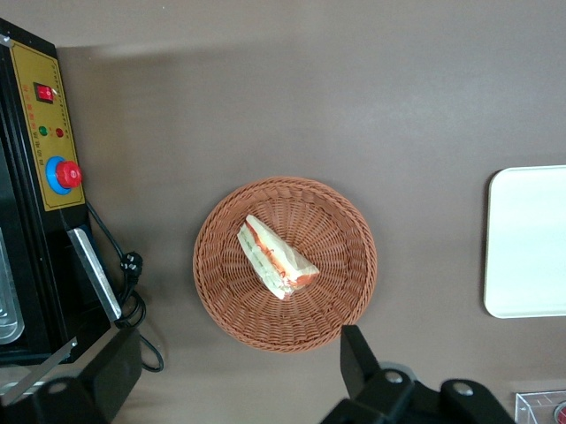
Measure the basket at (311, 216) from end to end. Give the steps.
Physical size ≈ 29.2 cm
Edge pixels: (193, 264), (376, 264)
Apparent size = 376 - 193 = 183 px
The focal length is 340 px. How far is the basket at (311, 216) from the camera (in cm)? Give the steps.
Distance from the camera = focal length · physical size / apparent size = 340 · 29.2 / 183 = 54.3 cm
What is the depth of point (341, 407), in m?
0.09
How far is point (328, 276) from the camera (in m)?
0.59
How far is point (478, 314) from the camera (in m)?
0.61
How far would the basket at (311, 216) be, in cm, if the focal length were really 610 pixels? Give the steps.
Distance from the camera = focal length · physical size / apparent size = 610 · 29.2 / 183 = 97.3 cm
